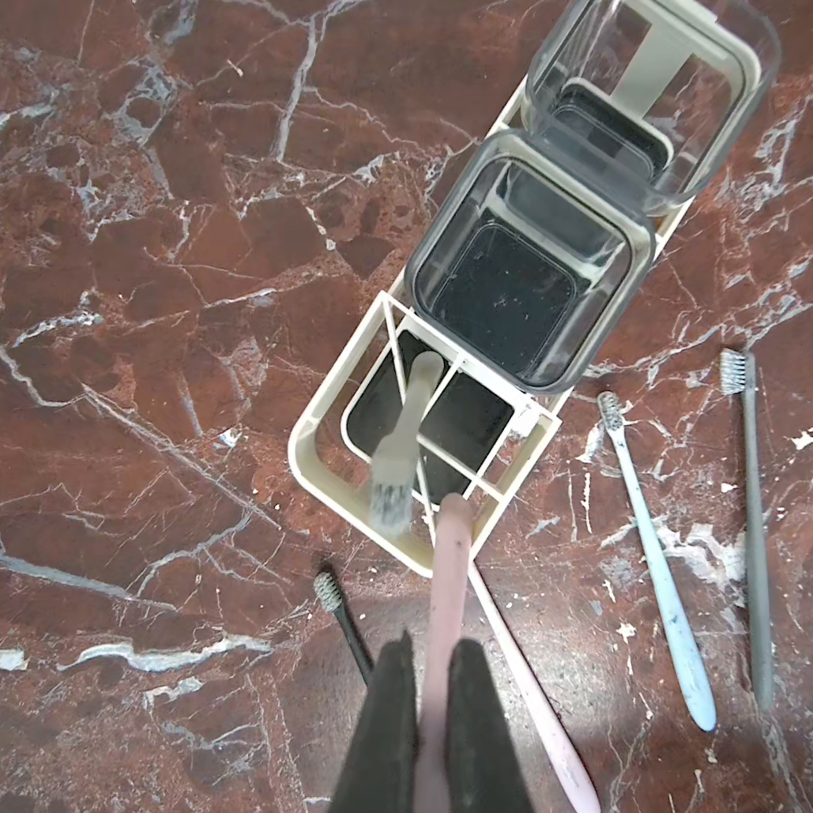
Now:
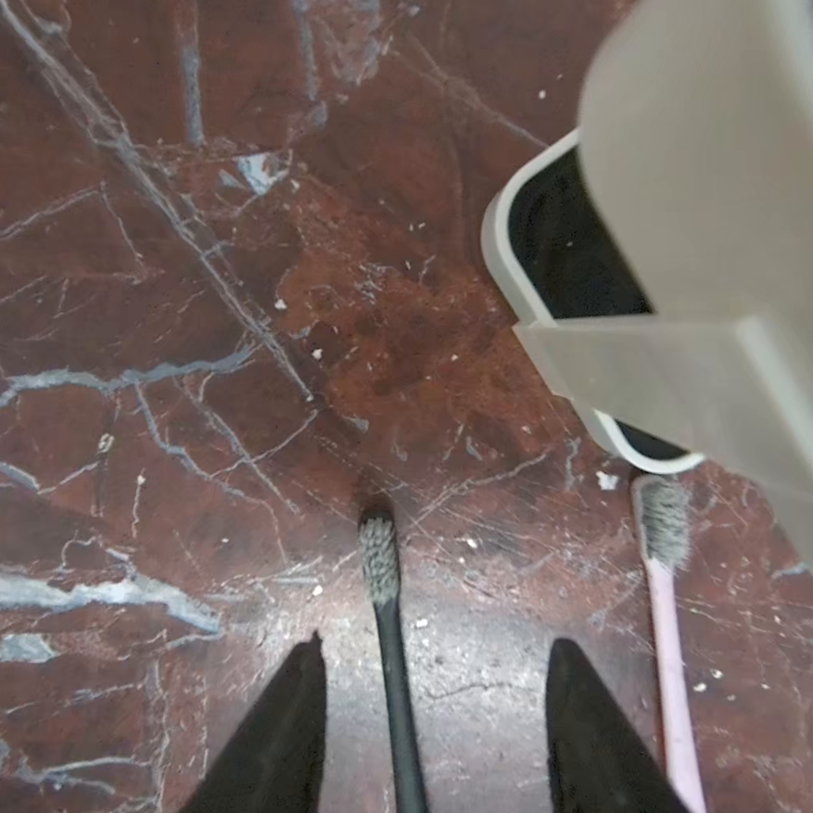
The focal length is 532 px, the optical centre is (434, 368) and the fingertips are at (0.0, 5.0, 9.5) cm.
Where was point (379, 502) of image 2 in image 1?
[325, 565]
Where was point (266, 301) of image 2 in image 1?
[248, 491]
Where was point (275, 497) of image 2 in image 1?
[278, 578]
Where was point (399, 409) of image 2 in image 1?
[321, 519]
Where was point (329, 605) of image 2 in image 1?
[317, 622]
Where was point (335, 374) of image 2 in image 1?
[288, 513]
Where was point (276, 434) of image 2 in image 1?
[270, 550]
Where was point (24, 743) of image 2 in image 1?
[200, 731]
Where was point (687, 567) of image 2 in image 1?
[481, 547]
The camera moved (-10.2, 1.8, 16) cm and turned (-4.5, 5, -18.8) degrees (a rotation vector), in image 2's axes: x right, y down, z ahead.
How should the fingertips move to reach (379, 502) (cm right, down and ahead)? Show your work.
Match in image 1: (325, 565)
Lens distortion: small
Corrected for the turn = (325, 565) rotated by (4.5, -5, 18.8) degrees = (228, 471)
Disparity in x = 228 - 379 = -151 px
Pixels from centre = 228 - 434 = -206 px
Depth = (focal length * move right - pixels from centre * move ahead) / disparity = (532 * (-10.2) - (-206) * 16) / (-151) = (-5426.4 - (-3296)) / (-151) = -2130.4 / (-151) = 14.1 cm
Right of the camera: about -1.5 cm
Down from the camera: about 3.3 cm
From the fingertips = (right, down, depth) - fingertips = (-1.5, 3.3, 14.1) - (0.0, 5.0, 9.5) = (-1.5, -1.7, 4.6) cm
Would closing now pinch that exact spot? no
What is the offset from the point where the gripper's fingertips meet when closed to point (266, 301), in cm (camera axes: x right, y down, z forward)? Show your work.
Match in image 1: (248, 491)
Lens distortion: small
Corrected for the turn = (248, 491) rotated by (4.5, -5, 18.8) degrees = (173, 377)
Disparity in x = 173 - 266 = -93 px
Pixels from centre = 173 - 434 = -261 px
Depth = (focal length * move right - pixels from centre * move ahead) / disparity = (532 * (-10.2) - (-261) * 16) / (-93) = (-5426.4 - (-4176)) / (-93) = -1250.4 / (-93) = 13.4 cm
Right of the camera = (x - centre x) * depth / focal length = (266 - 434) * 13.4 / 532 = -4.2 cm
Down from the camera = (y - centre y) * depth / focal length = (301 - 368) * 13.4 / 532 = -1.7 cm
From the fingertips = (right, down, depth) - fingertips = (-4.2, -1.7, 13.4) - (0.0, 5.0, 9.5) = (-4.2, -6.7, 3.9) cm
Would closing now pinch that exact spot? no
